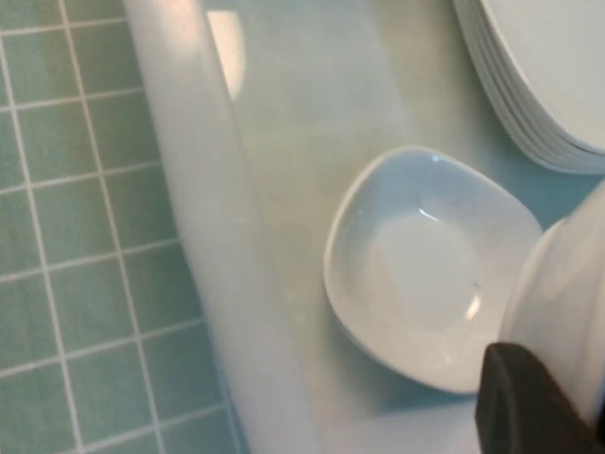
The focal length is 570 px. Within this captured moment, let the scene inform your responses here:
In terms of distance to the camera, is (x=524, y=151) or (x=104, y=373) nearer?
(x=104, y=373)

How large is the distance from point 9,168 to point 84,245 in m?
0.061

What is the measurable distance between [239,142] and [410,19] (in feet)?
0.842

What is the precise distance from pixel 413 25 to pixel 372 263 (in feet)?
0.613

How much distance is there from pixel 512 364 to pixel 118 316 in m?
0.270

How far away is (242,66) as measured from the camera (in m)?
0.376

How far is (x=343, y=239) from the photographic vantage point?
12.75 inches

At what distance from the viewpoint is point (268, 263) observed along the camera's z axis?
199mm

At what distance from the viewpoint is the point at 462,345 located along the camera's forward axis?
320mm

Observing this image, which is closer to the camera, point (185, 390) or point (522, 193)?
point (185, 390)

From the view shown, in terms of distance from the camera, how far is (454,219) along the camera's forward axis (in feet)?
1.164

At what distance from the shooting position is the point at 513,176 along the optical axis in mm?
399

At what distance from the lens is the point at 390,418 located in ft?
1.095

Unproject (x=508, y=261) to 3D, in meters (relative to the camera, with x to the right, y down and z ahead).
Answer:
(0.125, 0.021, 0.342)

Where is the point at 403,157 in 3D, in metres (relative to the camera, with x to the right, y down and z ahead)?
(0.060, -0.041, 0.339)

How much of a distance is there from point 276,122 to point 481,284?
0.540ft

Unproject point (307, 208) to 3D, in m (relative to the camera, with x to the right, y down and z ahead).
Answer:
(0.003, -0.012, 0.360)

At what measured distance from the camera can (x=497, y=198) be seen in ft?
1.133

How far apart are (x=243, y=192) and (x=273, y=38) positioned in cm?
21.4

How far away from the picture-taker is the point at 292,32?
1.283ft
